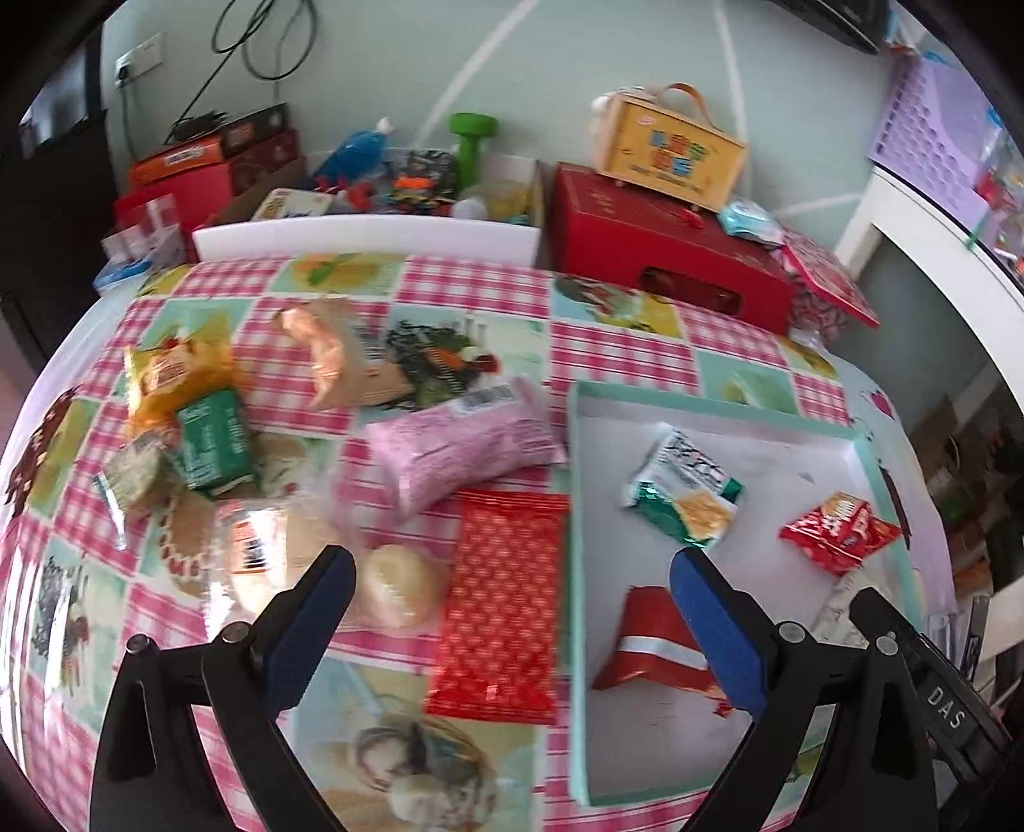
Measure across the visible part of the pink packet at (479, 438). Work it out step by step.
Real size ≈ 9.0 cm
Opposite edges: (385, 471), (544, 416)
Apparent size = √((544 - 385)² + (471 - 416)²) = 168 px
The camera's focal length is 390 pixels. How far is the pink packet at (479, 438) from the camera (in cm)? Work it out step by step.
Distance = focal length × real size / apparent size = 390 × 9.0 / 168 = 20.9 cm
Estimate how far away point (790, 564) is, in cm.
20.6
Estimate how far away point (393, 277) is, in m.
0.301
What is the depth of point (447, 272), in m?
0.311
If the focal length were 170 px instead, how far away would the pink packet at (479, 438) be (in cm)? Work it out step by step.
Distance = focal length × real size / apparent size = 170 × 9.0 / 168 = 9.1 cm
